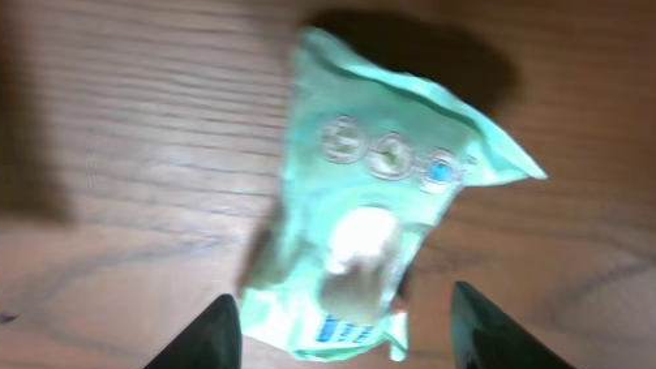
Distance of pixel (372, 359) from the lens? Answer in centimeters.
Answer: 21.1 cm
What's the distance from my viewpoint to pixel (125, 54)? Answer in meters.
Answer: 0.132 m
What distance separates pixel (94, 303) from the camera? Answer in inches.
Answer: 7.1 in
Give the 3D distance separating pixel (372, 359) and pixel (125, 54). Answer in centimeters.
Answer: 17.2 cm
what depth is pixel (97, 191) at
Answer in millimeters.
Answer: 154 mm
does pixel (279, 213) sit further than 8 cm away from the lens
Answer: Yes
